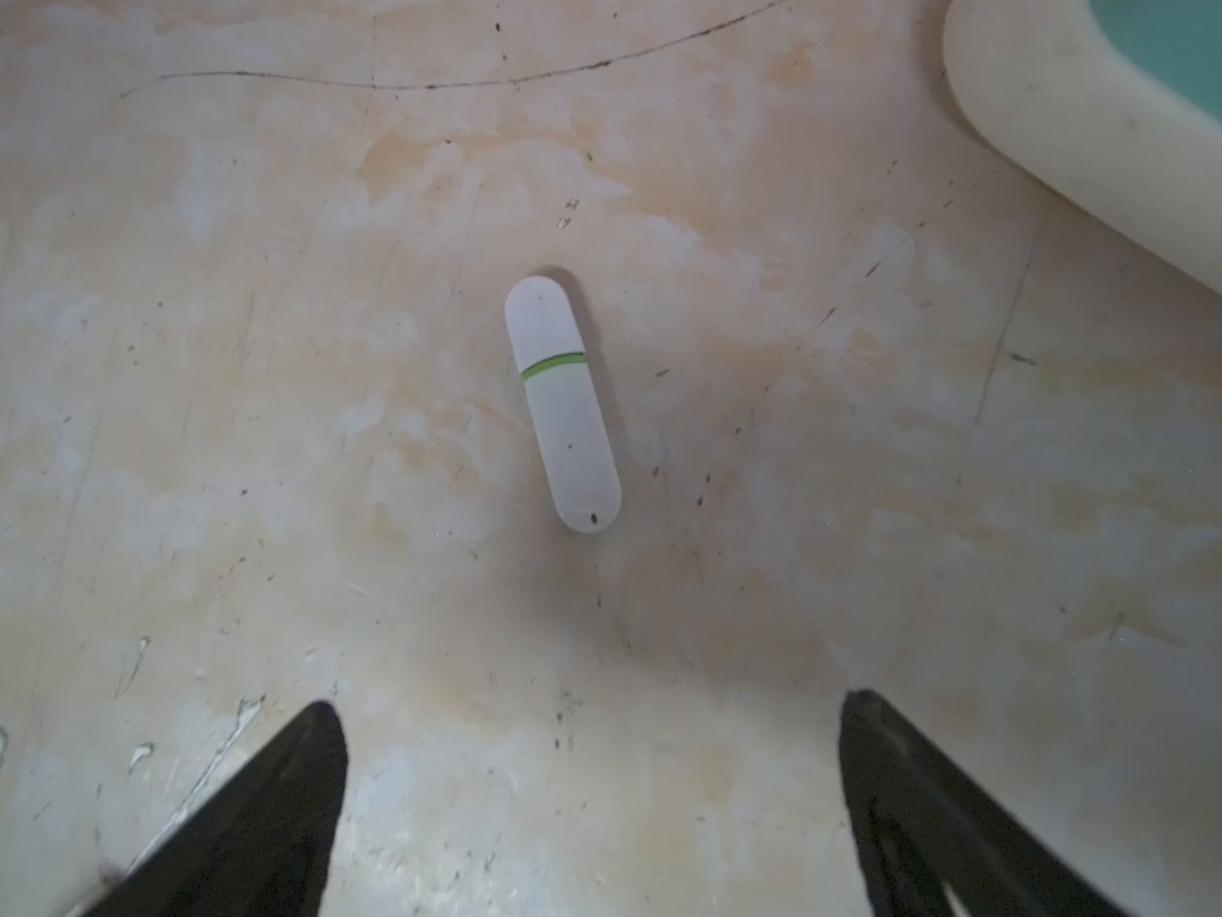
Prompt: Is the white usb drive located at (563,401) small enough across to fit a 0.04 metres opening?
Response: Yep.

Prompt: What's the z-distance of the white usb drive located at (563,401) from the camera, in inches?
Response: Around 5.7 inches.

